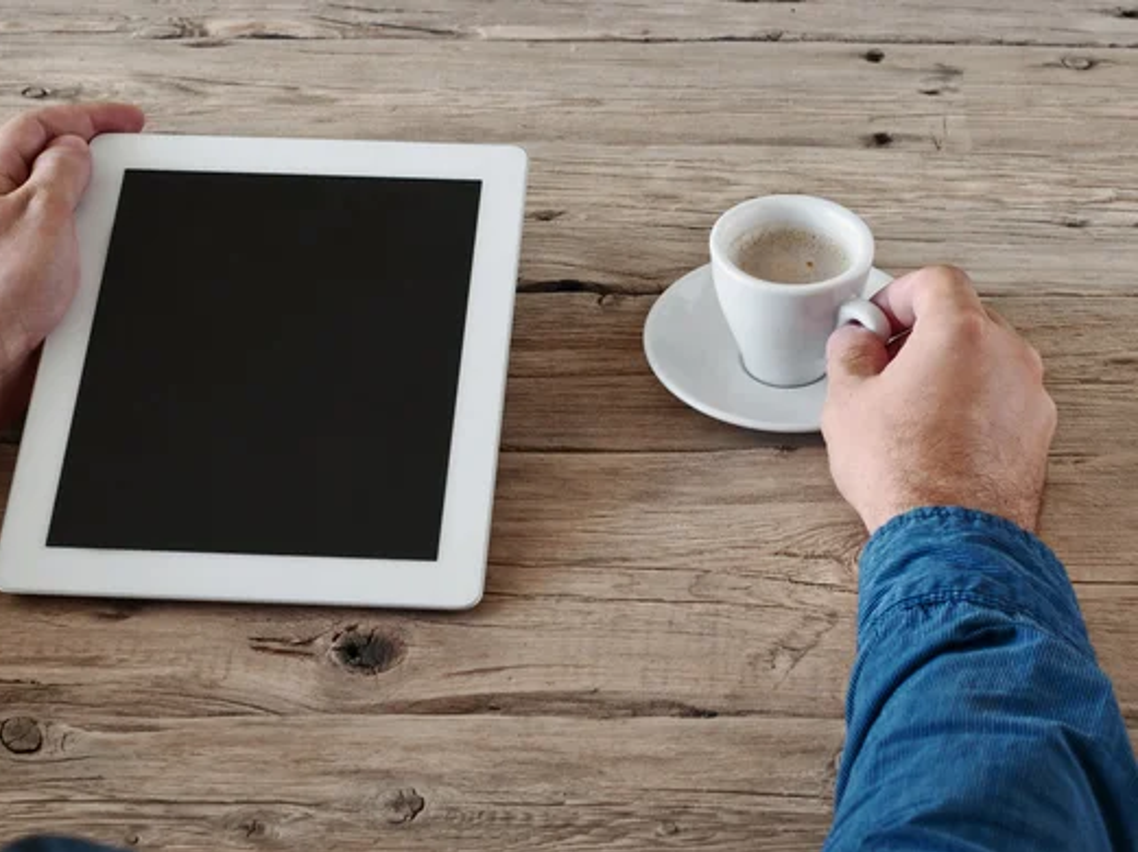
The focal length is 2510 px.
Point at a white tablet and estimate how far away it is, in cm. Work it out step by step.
Location: (274, 376)
Edge pixels: (7, 590), (523, 154)
Size in pixels = sqrt((523 - 7)^2 + (590 - 154)^2) = 676 px
Real size: about 27.4 cm
Depth = focal length * real size / size in pixels = 2510 * 27.4 / 676 = 101.7 cm
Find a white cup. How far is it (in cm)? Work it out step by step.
Location: (791, 309)
Edge pixels: (791, 385), (793, 197)
Size in pixels = sqrt((793 - 791)^2 + (385 - 197)^2) = 188 px
Real size: about 7.5 cm
Depth = focal length * real size / size in pixels = 2510 * 7.5 / 188 = 100.1 cm
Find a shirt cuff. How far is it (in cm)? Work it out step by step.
Location: (966, 571)
Edge pixels: (861, 553), (1073, 590)
Size in pixels = sqrt((1073 - 861)^2 + (590 - 553)^2) = 215 px
Real size: about 7.9 cm
Depth = focal length * real size / size in pixels = 2510 * 7.9 / 215 = 92.2 cm
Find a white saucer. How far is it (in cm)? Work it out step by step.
Location: (719, 365)
Edge pixels: (647, 315), (818, 422)
Size in pixels = sqrt((818 - 647)^2 + (422 - 315)^2) = 202 px
Real size: about 8.3 cm
Depth = focal length * real size / size in pixels = 2510 * 8.3 / 202 = 103.1 cm
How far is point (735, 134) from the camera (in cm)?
114.0
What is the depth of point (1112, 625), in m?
0.952
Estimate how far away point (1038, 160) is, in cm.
111.6
